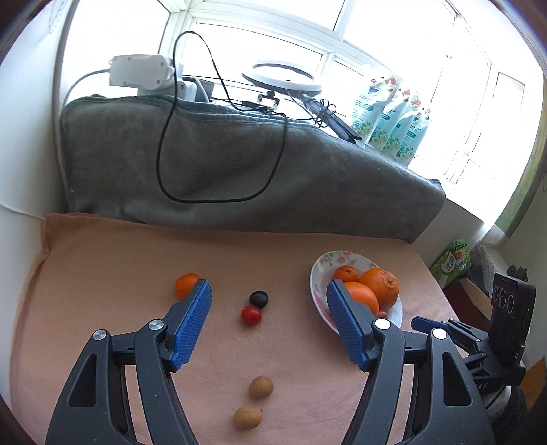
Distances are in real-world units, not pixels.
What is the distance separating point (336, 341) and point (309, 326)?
0.150ft

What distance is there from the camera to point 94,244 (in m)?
0.24

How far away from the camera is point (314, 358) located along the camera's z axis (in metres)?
0.23

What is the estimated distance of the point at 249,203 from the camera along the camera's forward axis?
30.2cm

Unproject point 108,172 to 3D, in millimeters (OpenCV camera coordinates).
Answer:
(-237, -81, 236)

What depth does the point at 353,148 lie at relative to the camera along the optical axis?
0.31 m

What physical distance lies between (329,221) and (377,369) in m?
0.34

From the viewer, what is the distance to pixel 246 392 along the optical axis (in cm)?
17.5

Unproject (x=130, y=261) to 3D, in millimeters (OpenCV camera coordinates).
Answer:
(-198, 48, 249)

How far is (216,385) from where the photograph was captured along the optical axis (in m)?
0.17

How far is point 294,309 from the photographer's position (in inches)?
10.98

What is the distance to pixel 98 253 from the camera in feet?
0.77

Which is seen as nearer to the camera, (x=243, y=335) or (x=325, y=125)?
(x=243, y=335)

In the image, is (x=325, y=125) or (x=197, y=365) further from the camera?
(x=325, y=125)

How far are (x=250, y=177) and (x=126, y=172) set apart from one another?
184mm

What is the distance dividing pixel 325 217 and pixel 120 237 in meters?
0.35
